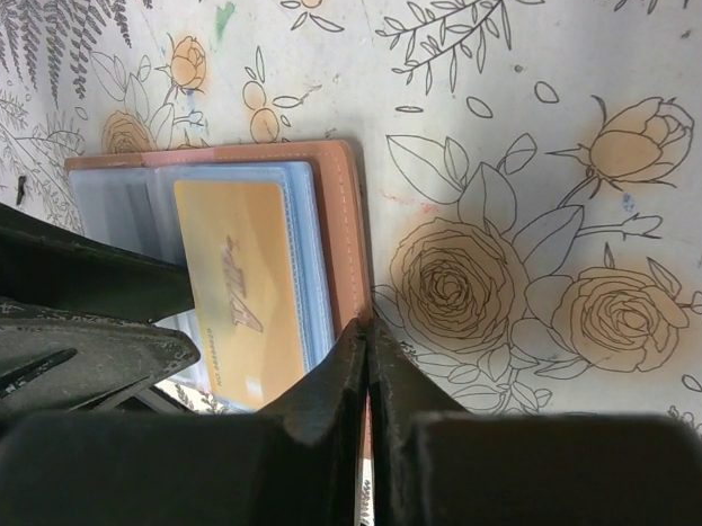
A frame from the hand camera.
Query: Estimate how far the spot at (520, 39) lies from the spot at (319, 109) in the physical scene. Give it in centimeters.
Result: About 5.9 cm apart.
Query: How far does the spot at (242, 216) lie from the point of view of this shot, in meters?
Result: 0.156 m or so.
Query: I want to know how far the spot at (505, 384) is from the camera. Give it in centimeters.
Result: 13.1 cm.
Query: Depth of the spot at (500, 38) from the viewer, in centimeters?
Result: That's 10.7 cm.
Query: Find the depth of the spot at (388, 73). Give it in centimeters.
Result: Its depth is about 12.6 cm.
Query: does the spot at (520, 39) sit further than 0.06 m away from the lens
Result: Yes
